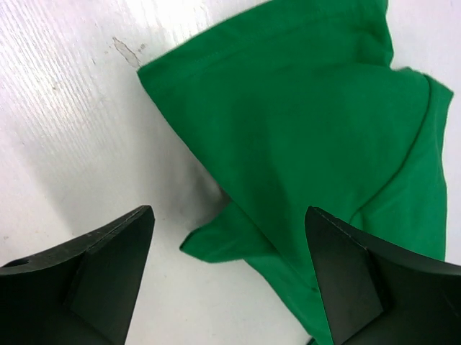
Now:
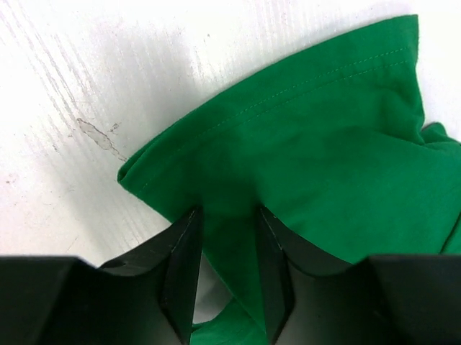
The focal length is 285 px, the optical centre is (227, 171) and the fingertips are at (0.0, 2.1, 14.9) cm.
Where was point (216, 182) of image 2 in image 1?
[221, 98]
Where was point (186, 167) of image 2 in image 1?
[198, 84]
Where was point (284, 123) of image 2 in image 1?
[278, 51]
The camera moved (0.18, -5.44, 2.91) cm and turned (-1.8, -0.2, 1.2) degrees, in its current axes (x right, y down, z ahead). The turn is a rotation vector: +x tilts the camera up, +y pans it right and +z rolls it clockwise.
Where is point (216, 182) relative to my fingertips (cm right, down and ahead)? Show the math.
Match in image 1: (221, 98)
Lens distortion: small
With the camera's turn undone = (221, 98) rotated by (1.8, 0.2, -1.2) degrees = (220, 89)
Parallax in y = 89 − 182 = -93 px
Pixels from centre = 89 − 171 = -82 px
Depth = (focal length × move down − pixels from centre × move ahead) ÷ parallax = (285 × (-5.44) − (-82) × 2.91) ÷ (-93) = (-1550.4 − (-238.62)) ÷ (-93) = -1311.78 ÷ (-93) = 14.1 cm
Right of the camera = (x − centre x) × depth ÷ focal length = (216 − 227) × 14.1 ÷ 285 = -0.5 cm
Down from the camera = (y − centre y) × depth ÷ focal length = (182 − 171) × 14.1 ÷ 285 = 0.5 cm
From the fingertips = (right, down, depth) − fingertips = (-0.5, 0.5, 14.1) − (0.0, 2.1, 14.9) = (-0.5, -1.6, -0.8) cm
Between the fingers? maybe
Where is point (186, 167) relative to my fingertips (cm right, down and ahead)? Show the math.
Match in image 1: (198, 84)
Lens distortion: small
With the camera's turn undone = (198, 84) rotated by (1.8, 0.2, -1.2) degrees = (197, 75)
Parallax in y = 75 − 167 = -92 px
Pixels from centre = 75 − 171 = -96 px
Depth = (focal length × move down − pixels from centre × move ahead) ÷ parallax = (285 × (-5.44) − (-96) × 2.91) ÷ (-92) = (-1550.4 − (-279.36)) ÷ (-92) = -1271.04 ÷ (-92) = 13.8 cm
Right of the camera = (x − centre x) × depth ÷ focal length = (186 − 227) × 13.8 ÷ 285 = -2.0 cm
Down from the camera = (y − centre y) × depth ÷ focal length = (167 − 171) × 13.8 ÷ 285 = -0.2 cm
From the fingertips = (right, down, depth) − fingertips = (-2.0, -0.2, 13.8) − (0.0, 2.1, 14.9) = (-2.0, -2.3, -1.1) cm
Between the fingers? no
